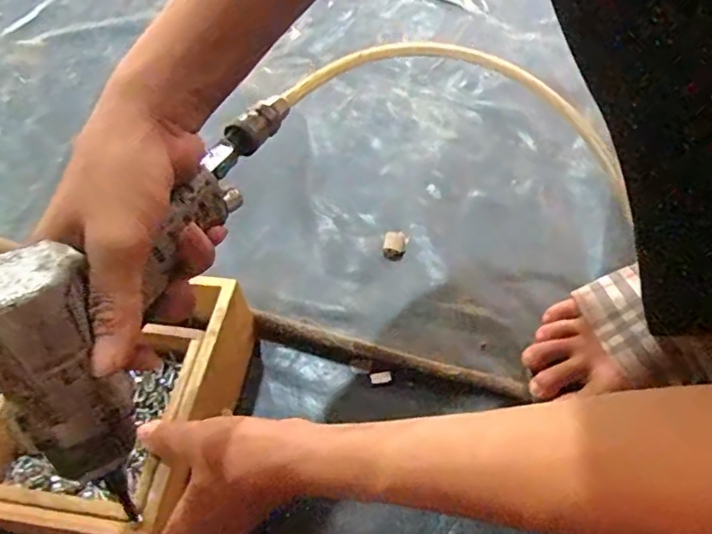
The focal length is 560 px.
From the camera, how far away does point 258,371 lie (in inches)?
19.19

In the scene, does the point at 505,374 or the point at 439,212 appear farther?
the point at 439,212

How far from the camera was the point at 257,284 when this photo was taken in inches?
21.19

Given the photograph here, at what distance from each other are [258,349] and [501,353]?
0.21 meters

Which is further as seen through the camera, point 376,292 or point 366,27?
point 366,27

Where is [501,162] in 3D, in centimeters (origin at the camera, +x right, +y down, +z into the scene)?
(15.9, -11.5, 61.4)

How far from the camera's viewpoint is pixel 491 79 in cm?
67.7

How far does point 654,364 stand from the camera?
392 mm

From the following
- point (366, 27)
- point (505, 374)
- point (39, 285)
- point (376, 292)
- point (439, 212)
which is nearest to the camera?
point (39, 285)

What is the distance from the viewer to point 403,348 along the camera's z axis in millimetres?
485

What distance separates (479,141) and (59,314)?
0.51 metres

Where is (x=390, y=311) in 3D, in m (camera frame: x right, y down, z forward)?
(0.031, 0.041, 0.514)

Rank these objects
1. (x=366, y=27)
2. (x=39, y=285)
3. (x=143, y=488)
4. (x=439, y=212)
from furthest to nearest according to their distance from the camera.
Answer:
1. (x=366, y=27)
2. (x=439, y=212)
3. (x=143, y=488)
4. (x=39, y=285)

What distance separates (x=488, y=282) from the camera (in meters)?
0.52

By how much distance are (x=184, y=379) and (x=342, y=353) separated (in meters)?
0.15

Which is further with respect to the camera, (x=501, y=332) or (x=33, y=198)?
(x=33, y=198)

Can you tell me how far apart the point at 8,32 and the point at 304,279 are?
66.1cm

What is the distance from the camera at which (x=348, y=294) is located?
1.749 feet

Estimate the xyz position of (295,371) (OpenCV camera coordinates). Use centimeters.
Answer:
(-5.3, 9.1, 48.7)

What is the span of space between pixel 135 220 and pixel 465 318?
1.046 feet

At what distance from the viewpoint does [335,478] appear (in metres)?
0.28

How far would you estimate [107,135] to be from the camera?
0.26m

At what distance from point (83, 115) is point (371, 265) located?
463mm
